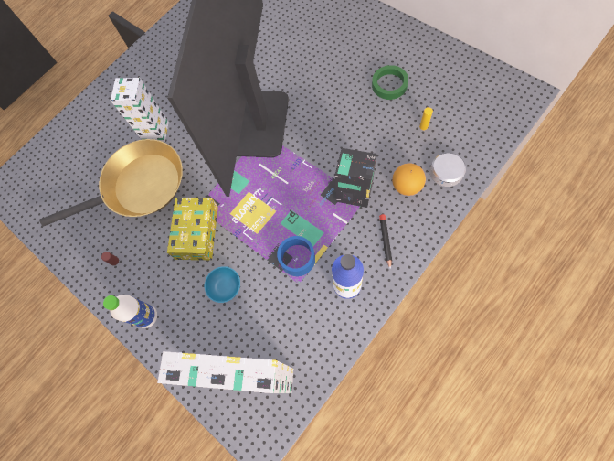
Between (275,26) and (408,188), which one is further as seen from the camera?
(275,26)

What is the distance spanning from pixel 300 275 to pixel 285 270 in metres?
0.043

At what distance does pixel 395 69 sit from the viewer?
125.9cm

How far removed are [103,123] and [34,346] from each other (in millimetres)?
1111

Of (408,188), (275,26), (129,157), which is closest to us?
(408,188)

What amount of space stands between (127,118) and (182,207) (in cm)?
29.7

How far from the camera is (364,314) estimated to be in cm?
104.6

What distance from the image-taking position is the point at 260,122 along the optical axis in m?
1.198

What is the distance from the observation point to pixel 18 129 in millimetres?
2228

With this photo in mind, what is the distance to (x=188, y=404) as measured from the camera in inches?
39.52

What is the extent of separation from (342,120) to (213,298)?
24.12 inches

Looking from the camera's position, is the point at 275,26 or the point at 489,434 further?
the point at 489,434

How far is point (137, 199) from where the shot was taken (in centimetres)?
120.1

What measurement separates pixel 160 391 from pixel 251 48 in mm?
1336

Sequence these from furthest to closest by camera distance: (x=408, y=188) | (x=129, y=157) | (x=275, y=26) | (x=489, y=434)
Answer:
(x=489, y=434), (x=275, y=26), (x=129, y=157), (x=408, y=188)

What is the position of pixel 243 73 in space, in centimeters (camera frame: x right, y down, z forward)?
(-15.0, -37.0, 101.5)

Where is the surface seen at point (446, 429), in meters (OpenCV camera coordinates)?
(0.503, 0.719, 1.589)

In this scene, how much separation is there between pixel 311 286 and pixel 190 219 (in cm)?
35.3

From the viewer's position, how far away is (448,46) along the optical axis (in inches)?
51.22

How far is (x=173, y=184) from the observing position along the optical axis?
120.9 cm

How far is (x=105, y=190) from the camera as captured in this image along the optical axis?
1.188m

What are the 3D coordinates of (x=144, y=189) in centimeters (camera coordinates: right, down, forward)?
(-46.0, -11.6, 121.0)
